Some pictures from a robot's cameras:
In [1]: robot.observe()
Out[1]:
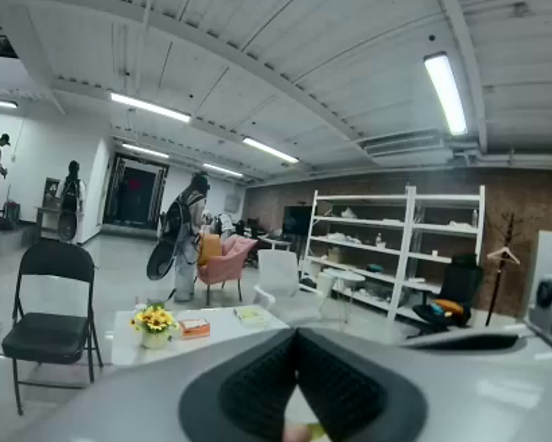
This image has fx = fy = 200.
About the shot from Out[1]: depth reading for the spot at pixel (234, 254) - 259 cm
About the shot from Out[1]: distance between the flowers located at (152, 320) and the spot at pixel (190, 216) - 164 cm
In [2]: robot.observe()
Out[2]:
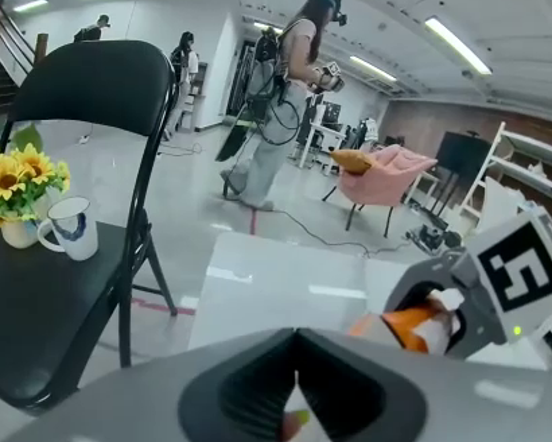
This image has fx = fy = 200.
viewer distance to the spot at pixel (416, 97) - 417 cm
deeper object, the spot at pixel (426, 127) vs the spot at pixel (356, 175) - the spot at pixel (426, 127)
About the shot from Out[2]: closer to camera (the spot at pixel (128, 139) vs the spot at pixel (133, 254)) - the spot at pixel (133, 254)
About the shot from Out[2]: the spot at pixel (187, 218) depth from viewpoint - 124 cm
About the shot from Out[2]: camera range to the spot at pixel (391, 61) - 360 cm
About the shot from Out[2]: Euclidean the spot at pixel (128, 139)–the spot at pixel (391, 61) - 548 cm
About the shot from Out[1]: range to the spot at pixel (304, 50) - 174 cm
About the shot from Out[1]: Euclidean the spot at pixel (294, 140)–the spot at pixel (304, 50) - 227 cm
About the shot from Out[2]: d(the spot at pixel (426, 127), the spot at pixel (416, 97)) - 108 cm
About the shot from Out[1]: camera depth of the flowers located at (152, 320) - 78 cm
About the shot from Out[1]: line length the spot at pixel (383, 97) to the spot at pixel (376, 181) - 196 cm
